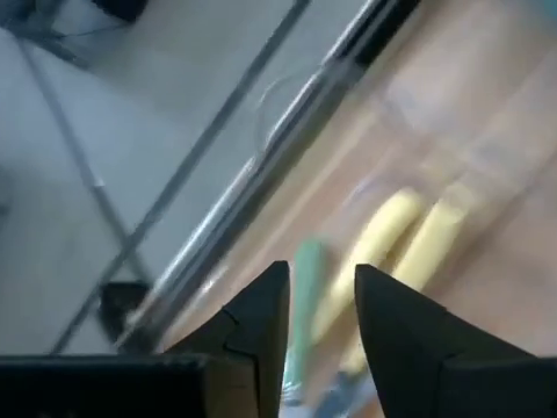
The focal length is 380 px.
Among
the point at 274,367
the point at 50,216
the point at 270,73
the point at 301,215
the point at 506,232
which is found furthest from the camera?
the point at 50,216

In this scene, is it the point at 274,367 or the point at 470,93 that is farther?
the point at 470,93

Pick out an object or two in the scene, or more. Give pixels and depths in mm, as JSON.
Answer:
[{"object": "green handle", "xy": [308, 292], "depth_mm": 248}]

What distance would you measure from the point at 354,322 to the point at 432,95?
5.89 inches

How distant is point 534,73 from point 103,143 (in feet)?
7.588

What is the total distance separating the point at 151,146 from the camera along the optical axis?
191.9cm

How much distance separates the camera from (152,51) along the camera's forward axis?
2.135 metres

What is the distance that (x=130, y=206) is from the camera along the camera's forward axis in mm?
1891

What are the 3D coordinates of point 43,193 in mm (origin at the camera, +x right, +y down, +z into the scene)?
(-1536, -102, 2477)

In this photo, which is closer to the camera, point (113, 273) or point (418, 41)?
point (418, 41)

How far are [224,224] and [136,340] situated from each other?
131mm

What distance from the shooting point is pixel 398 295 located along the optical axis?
0.269 ft

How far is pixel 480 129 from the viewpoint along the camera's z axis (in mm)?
214

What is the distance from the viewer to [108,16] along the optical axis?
94.51 inches

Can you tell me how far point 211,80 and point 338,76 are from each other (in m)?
1.634

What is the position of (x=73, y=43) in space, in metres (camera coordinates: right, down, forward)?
(-1.429, -1.154, 2.646)

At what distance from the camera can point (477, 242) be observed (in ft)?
0.659

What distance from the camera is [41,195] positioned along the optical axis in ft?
8.165
